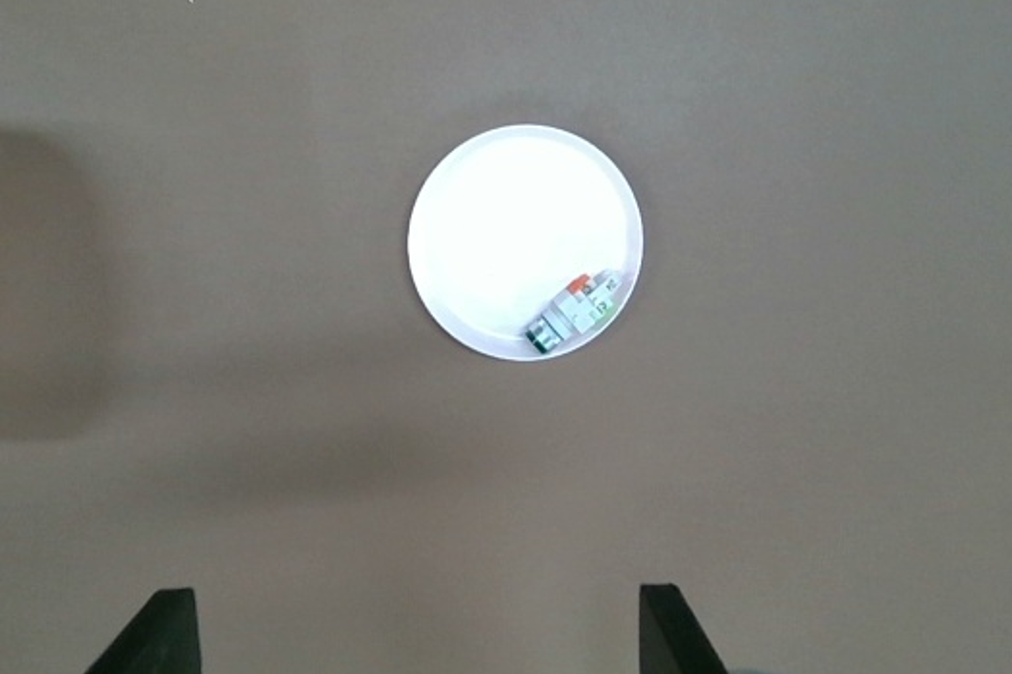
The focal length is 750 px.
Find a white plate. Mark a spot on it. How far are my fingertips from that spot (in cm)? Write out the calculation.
Where the fingertips would meet: at (418, 597), depth: about 16.4 cm
White plate: at (526, 211), depth: about 59.9 cm
Ahead = object depth - fingertip depth = 59.9 - 16.4 = 43.5 cm
Right of the fingertips: about 5.8 cm
Down from the fingertips: about -15.1 cm
Total distance = sqrt(ahead^2 + right^2 + down^2) = sqrt(43.5^2 + 5.8^2 + (-15.1)^2) = 46.4 cm
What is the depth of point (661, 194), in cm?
59.8
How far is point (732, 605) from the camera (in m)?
0.66
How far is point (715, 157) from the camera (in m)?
0.59
